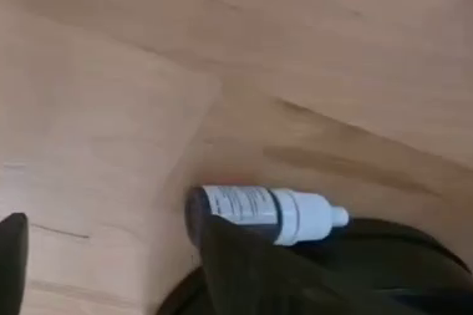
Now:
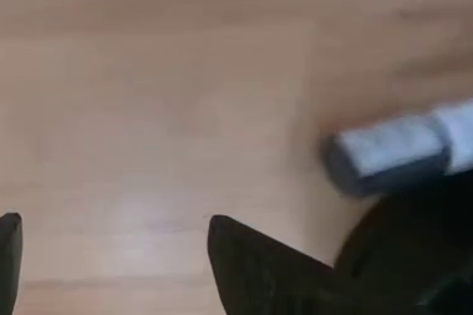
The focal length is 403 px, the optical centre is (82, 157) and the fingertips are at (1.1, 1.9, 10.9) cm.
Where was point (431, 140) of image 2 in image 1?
[270, 212]
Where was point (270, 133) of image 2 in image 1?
[154, 168]
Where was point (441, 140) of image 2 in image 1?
[277, 212]
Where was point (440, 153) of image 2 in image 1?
[275, 223]
